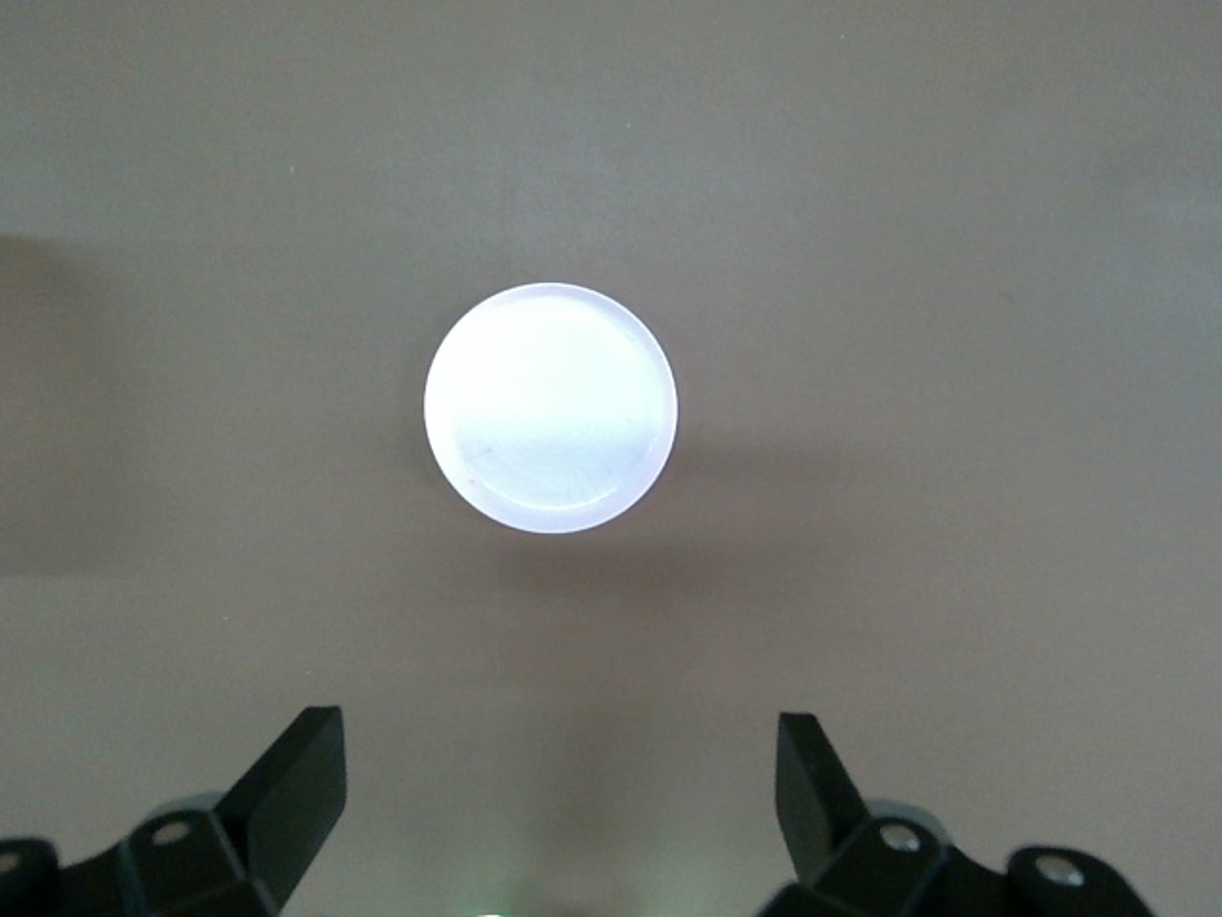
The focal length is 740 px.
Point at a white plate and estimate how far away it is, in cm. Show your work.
Location: (548, 392)
Edges: (424, 407), (676, 407)
Size in pixels = 676 - 424 = 252 px
Actual size: about 18.5 cm
Depth = focal length * actual size / size in pixels = 740 * 18.5 / 252 = 54.3 cm
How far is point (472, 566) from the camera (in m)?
0.58
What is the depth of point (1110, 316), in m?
0.55
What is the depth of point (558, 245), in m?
0.54
